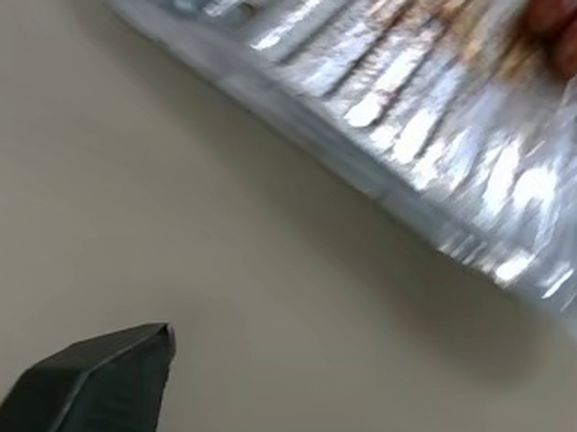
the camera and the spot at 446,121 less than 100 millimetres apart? no
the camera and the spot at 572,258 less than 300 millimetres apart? yes
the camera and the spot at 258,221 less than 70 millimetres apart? no
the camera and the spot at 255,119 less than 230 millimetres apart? yes
